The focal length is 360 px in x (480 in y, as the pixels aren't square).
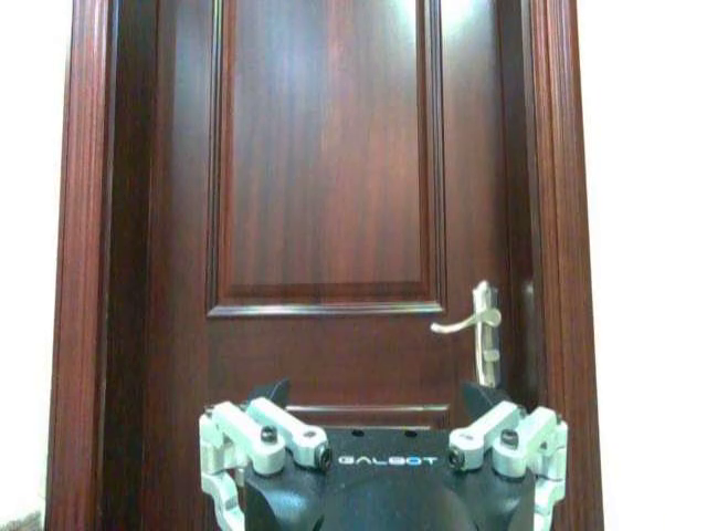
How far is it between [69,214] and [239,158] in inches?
10.95

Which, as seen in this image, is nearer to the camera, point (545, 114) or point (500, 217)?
point (545, 114)

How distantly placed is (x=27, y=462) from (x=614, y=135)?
99.6 cm

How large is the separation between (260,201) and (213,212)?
9.0 centimetres

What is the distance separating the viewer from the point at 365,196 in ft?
2.17

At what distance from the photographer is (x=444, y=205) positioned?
64.8 centimetres

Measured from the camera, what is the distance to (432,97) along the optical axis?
663 millimetres

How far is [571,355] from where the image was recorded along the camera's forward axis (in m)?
0.51

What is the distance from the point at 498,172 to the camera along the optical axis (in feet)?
2.11

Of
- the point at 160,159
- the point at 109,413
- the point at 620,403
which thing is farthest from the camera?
the point at 160,159

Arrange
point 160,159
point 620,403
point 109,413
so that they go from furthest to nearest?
point 160,159 > point 109,413 > point 620,403

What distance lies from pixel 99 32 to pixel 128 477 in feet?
1.85

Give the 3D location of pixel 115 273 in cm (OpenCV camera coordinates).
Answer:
(-40.3, 0.4, 59.5)

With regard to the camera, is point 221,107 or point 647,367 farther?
point 221,107

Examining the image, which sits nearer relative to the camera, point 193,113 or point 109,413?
point 109,413

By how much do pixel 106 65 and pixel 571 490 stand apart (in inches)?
34.23

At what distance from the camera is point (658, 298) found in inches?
20.59

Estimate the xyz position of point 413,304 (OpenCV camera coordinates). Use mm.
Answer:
(100, 46, 642)

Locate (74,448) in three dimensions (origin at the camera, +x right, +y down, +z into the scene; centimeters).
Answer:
(-43.5, 20.5, 54.9)

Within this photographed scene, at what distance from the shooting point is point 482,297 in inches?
24.59

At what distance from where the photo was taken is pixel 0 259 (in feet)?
2.02

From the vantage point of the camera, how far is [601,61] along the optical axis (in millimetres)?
552

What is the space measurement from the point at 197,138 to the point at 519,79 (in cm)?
58.2
